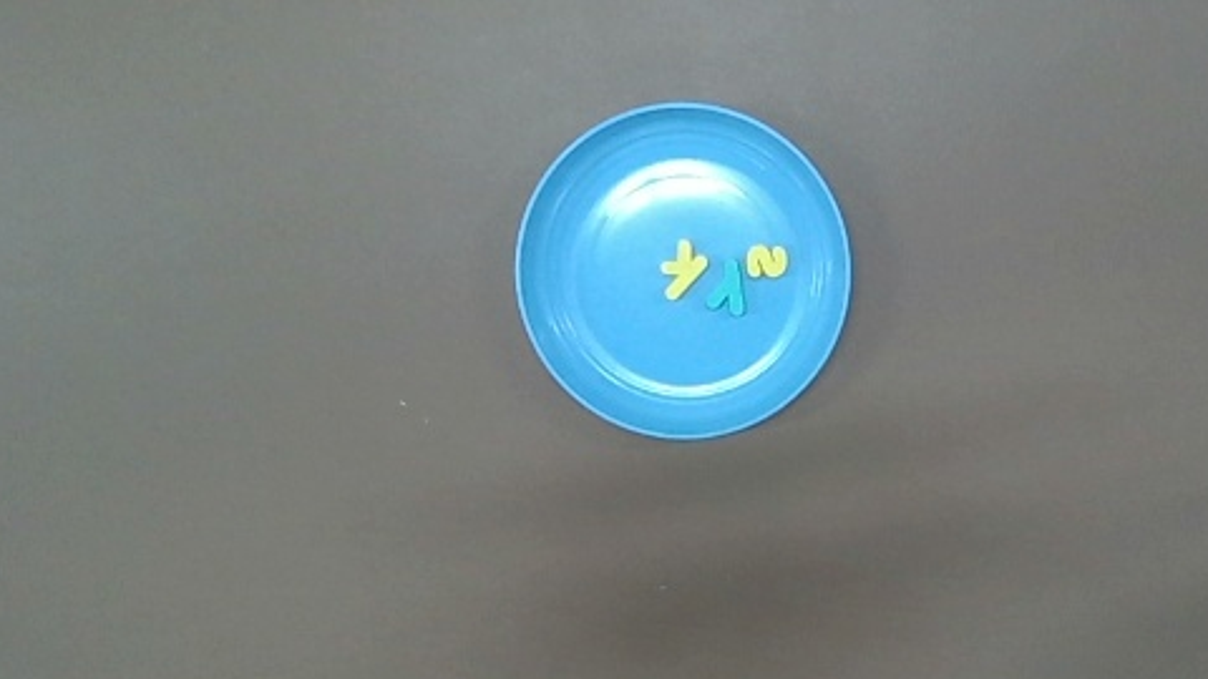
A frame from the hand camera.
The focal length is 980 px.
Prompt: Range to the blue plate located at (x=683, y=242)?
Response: 23.2 inches

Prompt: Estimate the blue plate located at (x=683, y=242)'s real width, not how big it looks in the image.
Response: 7.8 inches

